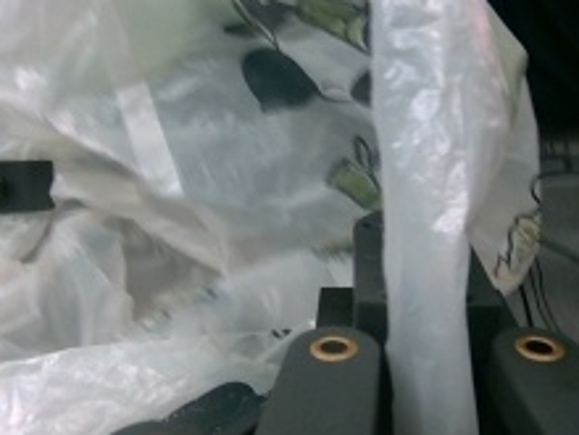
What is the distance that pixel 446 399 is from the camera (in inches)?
2.76

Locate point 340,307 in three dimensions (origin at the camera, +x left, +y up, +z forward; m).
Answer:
(-0.008, -0.014, 0.090)

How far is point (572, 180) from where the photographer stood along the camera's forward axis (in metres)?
1.918

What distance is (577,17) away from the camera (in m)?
1.821

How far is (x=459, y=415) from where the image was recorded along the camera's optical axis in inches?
2.73

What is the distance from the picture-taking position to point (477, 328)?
75mm

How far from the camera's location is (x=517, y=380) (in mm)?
63

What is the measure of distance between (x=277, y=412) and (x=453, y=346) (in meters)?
0.024

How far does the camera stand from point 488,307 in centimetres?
7.5

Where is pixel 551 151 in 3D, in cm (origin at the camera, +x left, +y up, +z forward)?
(-102.3, 25.7, 213.2)

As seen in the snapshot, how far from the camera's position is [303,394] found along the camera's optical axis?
64 mm

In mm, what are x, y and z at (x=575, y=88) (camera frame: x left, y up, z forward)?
(-1033, 467, 1964)

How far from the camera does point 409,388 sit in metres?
0.074

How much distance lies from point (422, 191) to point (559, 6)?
2083 millimetres

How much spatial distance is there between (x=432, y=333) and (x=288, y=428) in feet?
0.077
